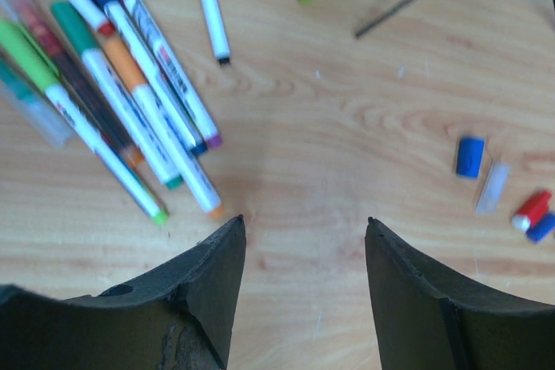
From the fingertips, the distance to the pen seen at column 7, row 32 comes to 0.20 m.
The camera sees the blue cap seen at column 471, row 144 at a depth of 0.27 m.
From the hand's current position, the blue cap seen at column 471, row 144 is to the right.
